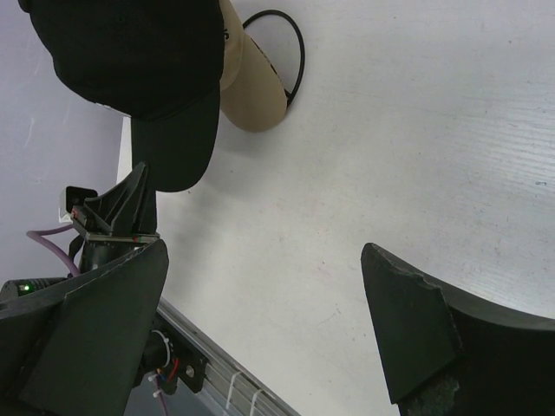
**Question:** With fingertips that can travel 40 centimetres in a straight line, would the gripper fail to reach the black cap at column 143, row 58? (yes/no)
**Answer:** no

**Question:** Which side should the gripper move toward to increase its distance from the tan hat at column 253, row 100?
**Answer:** right

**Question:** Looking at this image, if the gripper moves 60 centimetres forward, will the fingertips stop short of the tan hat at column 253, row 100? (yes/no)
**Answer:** no

